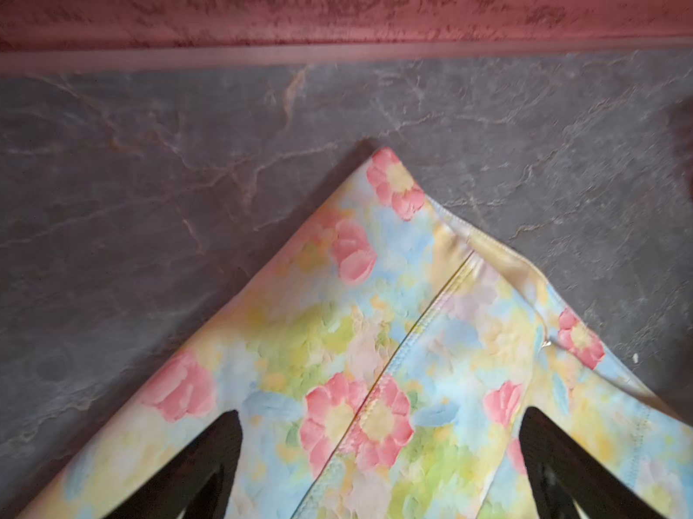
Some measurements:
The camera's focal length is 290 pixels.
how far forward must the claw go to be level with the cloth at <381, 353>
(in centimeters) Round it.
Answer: 7
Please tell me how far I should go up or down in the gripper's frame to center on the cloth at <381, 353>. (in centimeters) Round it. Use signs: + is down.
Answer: 4
